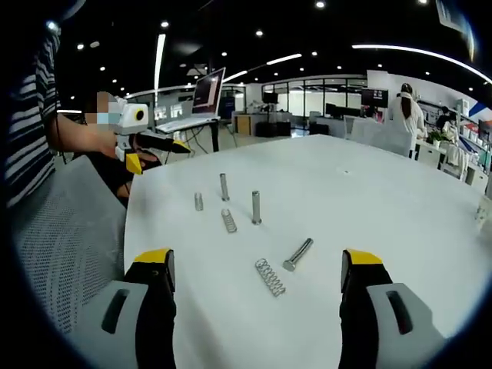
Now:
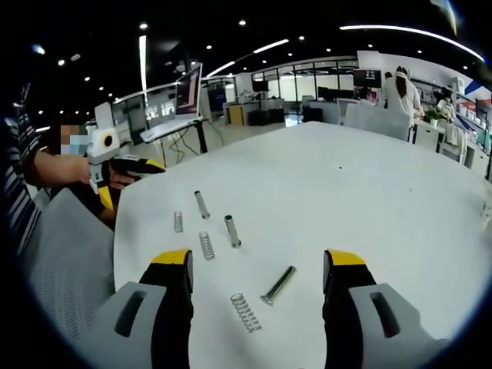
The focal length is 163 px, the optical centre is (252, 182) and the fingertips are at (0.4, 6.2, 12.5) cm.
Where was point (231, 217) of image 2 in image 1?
[257, 193]
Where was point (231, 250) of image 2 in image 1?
[251, 226]
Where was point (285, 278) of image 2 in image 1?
[304, 247]
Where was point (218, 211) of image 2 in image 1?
[237, 195]
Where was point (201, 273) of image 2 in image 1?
[223, 244]
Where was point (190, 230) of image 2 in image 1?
[210, 209]
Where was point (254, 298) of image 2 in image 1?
[277, 264]
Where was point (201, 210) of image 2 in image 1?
[223, 193]
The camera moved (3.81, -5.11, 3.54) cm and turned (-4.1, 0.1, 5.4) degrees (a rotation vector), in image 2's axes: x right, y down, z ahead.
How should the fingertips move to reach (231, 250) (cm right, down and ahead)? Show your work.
In image 1: (251, 226)
Lens distortion: too large to triangulate
Depth ≈ 23.1 cm
Right of the camera ≈ -3.3 cm
Down from the camera ≈ 10.4 cm
Offset = (right, down, depth) − fingertips = (-3.3, 10.4, 23.1) − (0.4, 6.2, 12.5) = (-3.7, 4.2, 10.6) cm
Between the fingers? no
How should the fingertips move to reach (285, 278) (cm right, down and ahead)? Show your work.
In image 1: (304, 247)
Lens distortion: too large to triangulate
Depth ≈ 17.6 cm
Right of the camera ≈ 4.0 cm
Down from the camera ≈ 12.0 cm
Offset = (right, down, depth) − fingertips = (4.0, 12.0, 17.6) − (0.4, 6.2, 12.5) = (3.6, 5.8, 5.1) cm
Between the fingers? no
